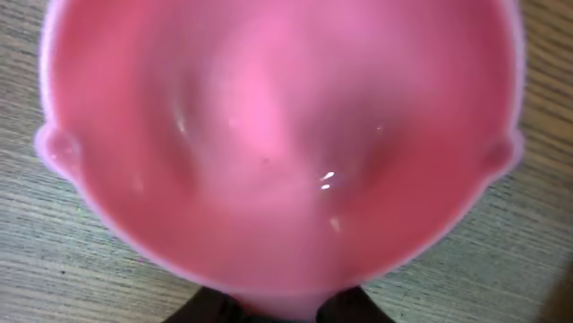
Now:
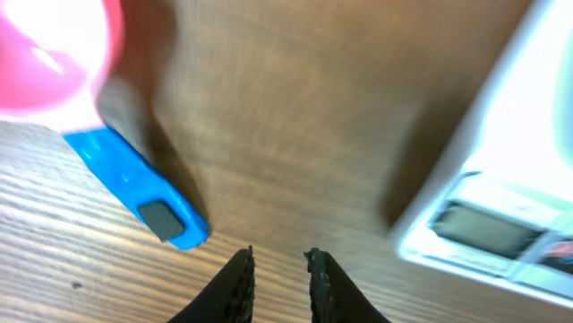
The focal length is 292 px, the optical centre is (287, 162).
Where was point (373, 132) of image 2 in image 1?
[520, 266]
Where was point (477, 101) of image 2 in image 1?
out of view
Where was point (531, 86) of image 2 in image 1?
out of view
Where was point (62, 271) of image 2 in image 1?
out of view
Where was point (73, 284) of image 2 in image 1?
out of view
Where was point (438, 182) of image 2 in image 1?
out of view
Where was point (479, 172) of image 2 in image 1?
out of view
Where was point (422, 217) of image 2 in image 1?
out of view
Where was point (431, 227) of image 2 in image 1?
out of view
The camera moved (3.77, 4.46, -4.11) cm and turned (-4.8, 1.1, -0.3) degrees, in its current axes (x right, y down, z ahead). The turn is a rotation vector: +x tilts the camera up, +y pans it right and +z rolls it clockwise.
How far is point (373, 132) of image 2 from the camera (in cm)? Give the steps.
In image 1: (520, 266)
Lens distortion: small
Without the rotation = (520, 266) rotated by (4.8, -1.1, 0.3) degrees = (505, 239)
Disparity in x = 505 - 373 = 132 px
Pixels from centre = 505 - 287 = 218 px
Depth = (focal length * move right - pixels from centre * move ahead) / disparity = (292 * 3.77 - 218 * (-4.11)) / 132 = (1100.84 - (-895.98)) / 132 = 1996.82 / 132 = 15.1 cm
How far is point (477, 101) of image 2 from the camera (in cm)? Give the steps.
In image 1: out of view, so can't triangulate
Depth ~ 13.7 cm
